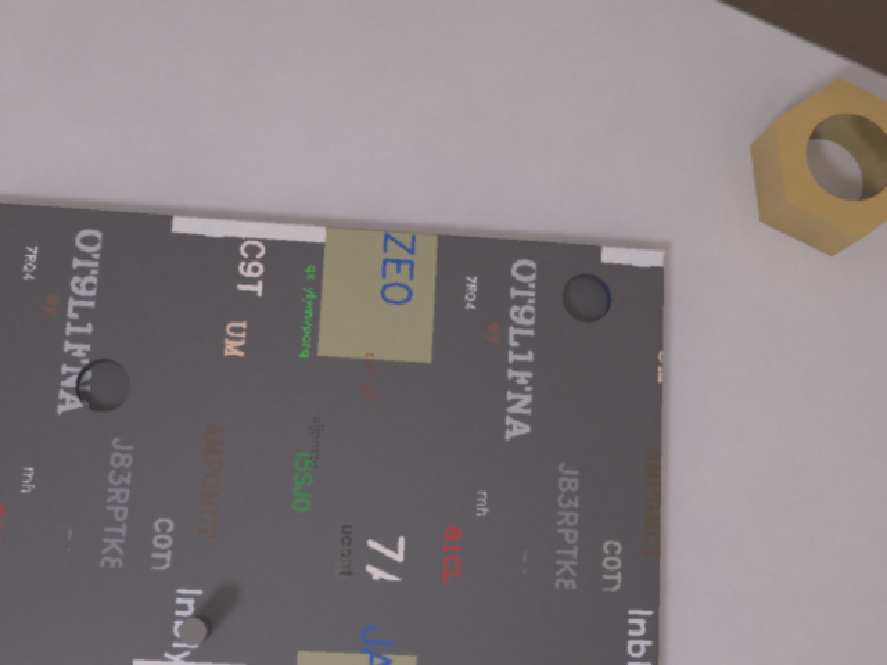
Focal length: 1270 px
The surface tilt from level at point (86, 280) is 0°.
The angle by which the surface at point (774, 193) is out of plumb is 0°.
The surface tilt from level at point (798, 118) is 0°.
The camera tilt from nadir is 12°.
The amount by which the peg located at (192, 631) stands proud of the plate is 2 centimeters.
